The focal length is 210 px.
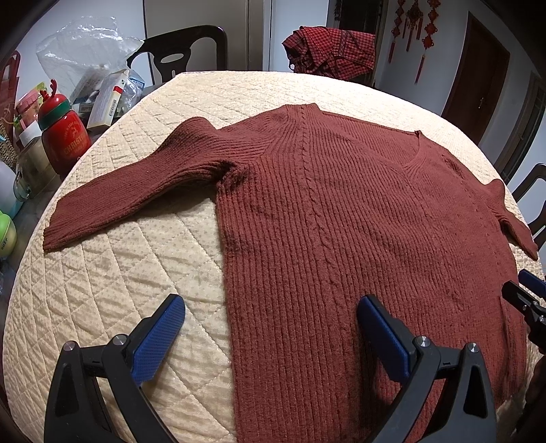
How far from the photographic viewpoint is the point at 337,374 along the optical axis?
0.08 metres

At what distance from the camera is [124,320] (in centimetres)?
9.8

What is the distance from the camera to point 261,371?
0.283ft

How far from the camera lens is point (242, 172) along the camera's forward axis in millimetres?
149

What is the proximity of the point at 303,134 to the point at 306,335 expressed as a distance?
0.19 metres

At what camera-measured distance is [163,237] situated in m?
0.13

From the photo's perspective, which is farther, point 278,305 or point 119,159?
point 119,159

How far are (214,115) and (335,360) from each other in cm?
30.0

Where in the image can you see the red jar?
(65, 136)

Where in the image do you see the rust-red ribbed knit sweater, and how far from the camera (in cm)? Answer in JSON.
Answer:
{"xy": [341, 221], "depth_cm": 14.0}

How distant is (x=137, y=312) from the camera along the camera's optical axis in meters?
0.10

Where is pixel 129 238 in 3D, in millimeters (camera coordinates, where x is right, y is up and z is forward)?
(-105, -4, 131)

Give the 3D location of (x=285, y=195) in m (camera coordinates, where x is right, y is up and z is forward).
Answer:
(0.011, 0.027, 0.150)

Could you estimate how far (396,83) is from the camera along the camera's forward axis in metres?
1.80

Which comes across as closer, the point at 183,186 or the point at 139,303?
the point at 139,303

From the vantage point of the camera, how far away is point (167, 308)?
90 millimetres

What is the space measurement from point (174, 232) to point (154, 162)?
0.284ft

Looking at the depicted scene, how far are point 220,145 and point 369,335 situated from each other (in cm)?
17.3

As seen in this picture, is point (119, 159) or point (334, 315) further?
point (119, 159)
